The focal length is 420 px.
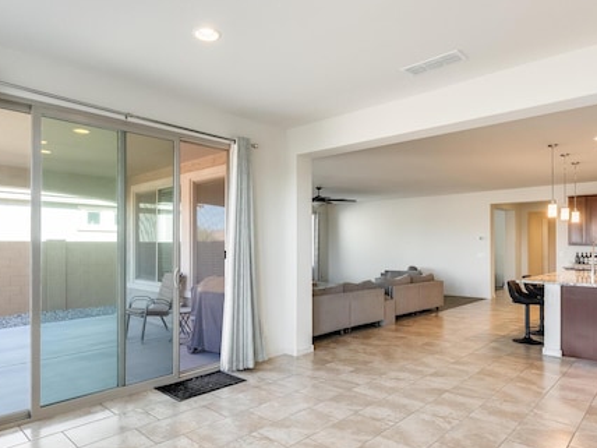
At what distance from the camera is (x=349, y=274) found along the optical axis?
1264cm

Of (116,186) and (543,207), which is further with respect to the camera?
(543,207)

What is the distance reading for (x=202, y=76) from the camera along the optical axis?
11.7ft

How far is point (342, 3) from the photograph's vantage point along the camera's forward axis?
2.53m

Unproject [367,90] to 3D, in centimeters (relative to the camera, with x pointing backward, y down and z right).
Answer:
(-390, -122, 63)

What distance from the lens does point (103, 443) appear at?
2734 millimetres

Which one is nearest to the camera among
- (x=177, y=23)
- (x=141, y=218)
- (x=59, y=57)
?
(x=177, y=23)

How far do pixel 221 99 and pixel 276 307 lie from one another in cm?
245

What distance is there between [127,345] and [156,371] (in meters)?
0.42

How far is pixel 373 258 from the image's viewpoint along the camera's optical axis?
39.7 ft

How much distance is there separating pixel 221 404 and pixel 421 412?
1.67m

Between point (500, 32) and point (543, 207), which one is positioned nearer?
point (500, 32)

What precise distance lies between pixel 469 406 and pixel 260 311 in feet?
7.78

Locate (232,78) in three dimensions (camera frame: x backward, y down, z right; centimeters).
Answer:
(-362, -123, -57)

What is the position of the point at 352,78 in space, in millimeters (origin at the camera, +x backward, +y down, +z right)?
(-3635, -1228, 455)

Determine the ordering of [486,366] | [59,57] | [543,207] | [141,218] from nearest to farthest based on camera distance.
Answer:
[59,57]
[141,218]
[486,366]
[543,207]

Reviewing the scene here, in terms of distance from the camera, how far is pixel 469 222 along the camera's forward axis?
10.4 metres

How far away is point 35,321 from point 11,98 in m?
1.69

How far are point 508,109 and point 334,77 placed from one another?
1.44 m

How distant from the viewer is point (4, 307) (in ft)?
21.5

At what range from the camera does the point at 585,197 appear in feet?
28.9

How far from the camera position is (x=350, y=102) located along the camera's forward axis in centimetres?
424
